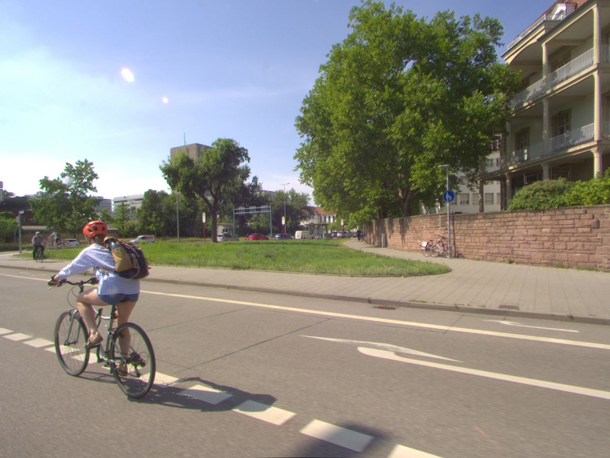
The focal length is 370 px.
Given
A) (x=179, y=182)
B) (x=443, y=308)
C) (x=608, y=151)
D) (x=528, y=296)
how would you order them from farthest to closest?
(x=179, y=182) → (x=608, y=151) → (x=528, y=296) → (x=443, y=308)

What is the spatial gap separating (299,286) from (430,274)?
15.5ft

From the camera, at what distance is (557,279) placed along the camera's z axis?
11.6m

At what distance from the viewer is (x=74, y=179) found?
70728mm

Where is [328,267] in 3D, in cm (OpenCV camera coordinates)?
(86, 133, 1347)

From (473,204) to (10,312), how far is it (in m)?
73.0

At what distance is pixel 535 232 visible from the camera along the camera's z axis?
15165mm

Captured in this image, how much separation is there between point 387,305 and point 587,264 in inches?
371

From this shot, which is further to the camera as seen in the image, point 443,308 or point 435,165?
point 435,165

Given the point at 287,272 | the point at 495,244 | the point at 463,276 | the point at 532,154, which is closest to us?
the point at 463,276

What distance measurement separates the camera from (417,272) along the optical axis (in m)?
12.6

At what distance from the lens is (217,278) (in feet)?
42.1

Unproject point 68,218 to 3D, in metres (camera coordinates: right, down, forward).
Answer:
(-37.71, -1.52, 59.07)

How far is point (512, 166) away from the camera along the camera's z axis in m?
30.2

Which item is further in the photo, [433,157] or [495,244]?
[433,157]

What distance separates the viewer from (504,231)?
16.4m

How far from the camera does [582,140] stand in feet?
76.8

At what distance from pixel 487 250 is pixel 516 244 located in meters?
1.65

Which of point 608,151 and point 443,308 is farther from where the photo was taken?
point 608,151

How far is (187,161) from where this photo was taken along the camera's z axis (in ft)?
128

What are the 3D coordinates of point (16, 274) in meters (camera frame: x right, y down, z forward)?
(-12.37, 1.88, 15.84)

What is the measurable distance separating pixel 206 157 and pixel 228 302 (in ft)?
107

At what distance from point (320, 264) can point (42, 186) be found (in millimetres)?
68326
